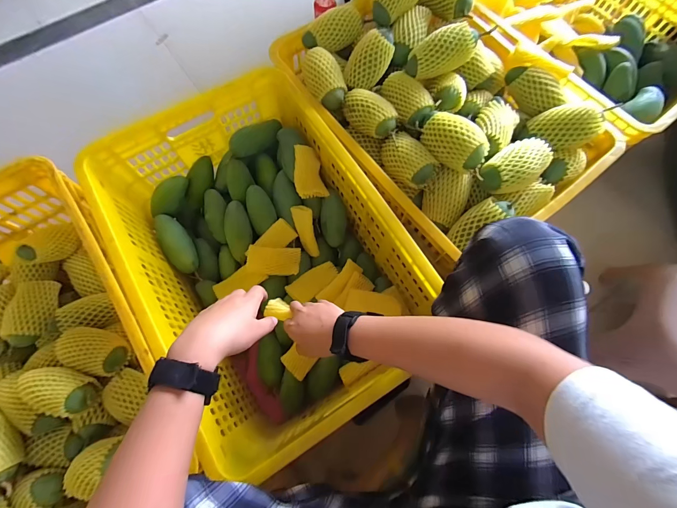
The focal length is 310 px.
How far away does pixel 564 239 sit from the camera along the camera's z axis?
323 millimetres

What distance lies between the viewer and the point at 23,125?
3.426ft

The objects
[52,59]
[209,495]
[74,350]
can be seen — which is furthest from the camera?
[52,59]

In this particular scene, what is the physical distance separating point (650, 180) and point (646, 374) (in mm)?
525

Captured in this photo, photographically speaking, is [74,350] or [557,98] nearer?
[74,350]

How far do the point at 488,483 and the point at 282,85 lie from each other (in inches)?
27.70

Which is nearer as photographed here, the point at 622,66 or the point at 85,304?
the point at 85,304

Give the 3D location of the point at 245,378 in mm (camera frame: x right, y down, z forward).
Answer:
(-205, 272, 687)

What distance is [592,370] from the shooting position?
224 millimetres

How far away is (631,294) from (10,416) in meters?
1.22

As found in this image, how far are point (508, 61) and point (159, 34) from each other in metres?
1.07

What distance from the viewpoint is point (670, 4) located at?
703mm

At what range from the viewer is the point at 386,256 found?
612 millimetres

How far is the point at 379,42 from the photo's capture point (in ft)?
1.84

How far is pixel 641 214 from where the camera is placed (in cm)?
85.6

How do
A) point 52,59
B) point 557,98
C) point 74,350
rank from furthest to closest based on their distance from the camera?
point 52,59
point 557,98
point 74,350

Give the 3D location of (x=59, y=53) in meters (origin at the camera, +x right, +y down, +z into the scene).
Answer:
(-0.913, -0.657, 1.026)

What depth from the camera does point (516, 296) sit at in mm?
316

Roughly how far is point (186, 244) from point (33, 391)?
32.4cm

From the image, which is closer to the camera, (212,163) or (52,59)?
(212,163)

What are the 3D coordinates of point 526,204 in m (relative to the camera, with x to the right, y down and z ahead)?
(0.322, -0.084, 0.537)

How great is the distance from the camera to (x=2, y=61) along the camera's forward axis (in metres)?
0.98

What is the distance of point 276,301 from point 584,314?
40.9 cm
